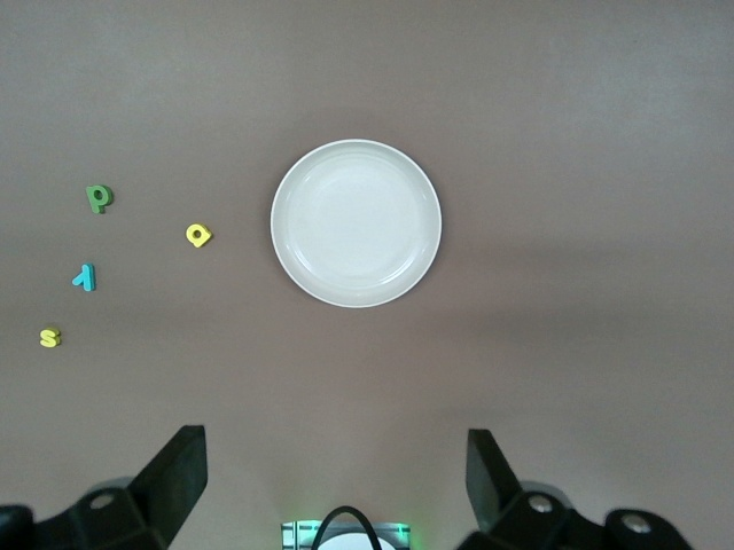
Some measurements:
Find the beige plate. Give the pixel, then the depth in millimeters. Answer: (356, 222), 536mm
